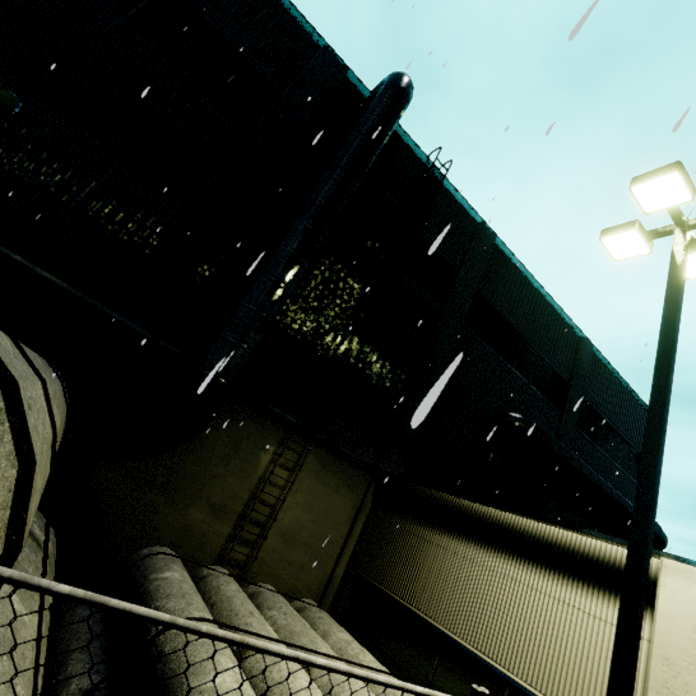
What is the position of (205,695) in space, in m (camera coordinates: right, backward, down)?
(-1.28, -3.99, 3.15)

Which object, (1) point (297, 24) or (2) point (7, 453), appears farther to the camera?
(1) point (297, 24)

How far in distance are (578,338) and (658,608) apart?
15055mm

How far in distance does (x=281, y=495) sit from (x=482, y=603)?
5.11 m

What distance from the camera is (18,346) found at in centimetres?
261

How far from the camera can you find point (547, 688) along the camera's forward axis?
6.39 m

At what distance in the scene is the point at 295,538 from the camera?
35.0 ft

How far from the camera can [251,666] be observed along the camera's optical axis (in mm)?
5252

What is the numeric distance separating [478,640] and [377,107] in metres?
12.8

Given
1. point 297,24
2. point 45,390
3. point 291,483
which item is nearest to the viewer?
point 45,390

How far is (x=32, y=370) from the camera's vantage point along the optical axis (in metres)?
2.64

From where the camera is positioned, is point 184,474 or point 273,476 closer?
point 184,474

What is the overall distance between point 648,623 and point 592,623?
80cm

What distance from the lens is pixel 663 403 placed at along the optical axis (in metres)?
5.21

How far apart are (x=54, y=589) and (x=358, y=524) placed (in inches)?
424

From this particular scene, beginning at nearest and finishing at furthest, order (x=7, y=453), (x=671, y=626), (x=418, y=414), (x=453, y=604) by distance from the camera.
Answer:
(x=418, y=414) → (x=7, y=453) → (x=671, y=626) → (x=453, y=604)

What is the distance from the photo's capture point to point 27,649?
343cm

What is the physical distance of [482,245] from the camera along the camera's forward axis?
15.1 m

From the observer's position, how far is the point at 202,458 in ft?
31.5

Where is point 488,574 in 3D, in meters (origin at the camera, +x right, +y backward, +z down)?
(2.76, -8.03, 4.36)

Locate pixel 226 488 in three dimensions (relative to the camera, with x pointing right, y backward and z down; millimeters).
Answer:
(-2784, -9848, 3234)

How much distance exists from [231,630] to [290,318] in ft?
22.5

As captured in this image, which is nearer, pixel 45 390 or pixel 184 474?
pixel 45 390
